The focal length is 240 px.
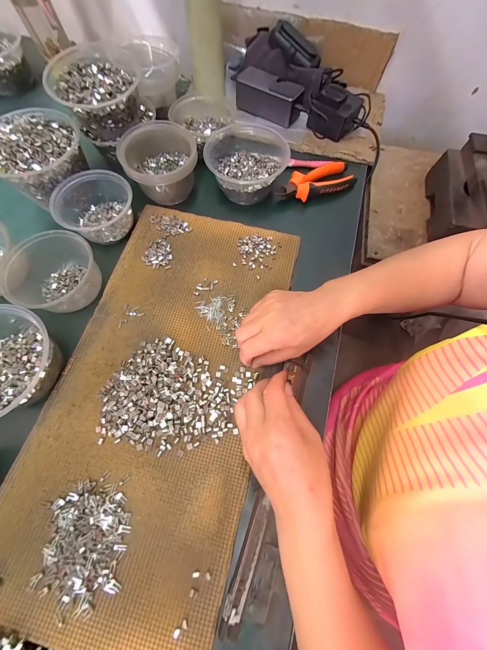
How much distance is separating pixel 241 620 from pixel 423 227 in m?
0.60

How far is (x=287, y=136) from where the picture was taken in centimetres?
47.2

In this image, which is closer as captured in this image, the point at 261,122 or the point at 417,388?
the point at 417,388

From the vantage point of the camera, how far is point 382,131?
56.6 cm

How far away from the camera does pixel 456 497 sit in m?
0.17

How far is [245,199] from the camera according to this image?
406 millimetres

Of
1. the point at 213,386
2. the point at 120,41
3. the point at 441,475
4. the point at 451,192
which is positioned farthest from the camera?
the point at 120,41

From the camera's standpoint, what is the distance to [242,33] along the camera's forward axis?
0.51m

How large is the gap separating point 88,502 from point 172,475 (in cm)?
9.0

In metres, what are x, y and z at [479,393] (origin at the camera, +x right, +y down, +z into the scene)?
(0.182, 0.053, 0.183)

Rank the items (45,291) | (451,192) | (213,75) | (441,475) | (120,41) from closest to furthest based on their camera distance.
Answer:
(441,475), (45,291), (451,192), (213,75), (120,41)

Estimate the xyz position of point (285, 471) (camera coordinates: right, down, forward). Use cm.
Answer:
(3.6, 12.4, 20.1)

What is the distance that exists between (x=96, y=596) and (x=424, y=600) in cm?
28.8

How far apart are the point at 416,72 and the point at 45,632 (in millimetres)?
994

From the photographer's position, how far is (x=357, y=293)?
0.28 meters

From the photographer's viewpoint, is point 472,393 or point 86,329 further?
point 86,329

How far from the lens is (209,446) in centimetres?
27.9

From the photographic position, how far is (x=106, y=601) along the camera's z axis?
0.23m

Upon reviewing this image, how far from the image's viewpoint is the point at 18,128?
0.34m

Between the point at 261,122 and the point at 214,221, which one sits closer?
the point at 214,221

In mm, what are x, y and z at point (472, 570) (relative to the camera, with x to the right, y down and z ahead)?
(138, 148, 143)

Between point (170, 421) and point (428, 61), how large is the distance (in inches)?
31.22

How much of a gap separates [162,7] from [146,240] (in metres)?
0.54
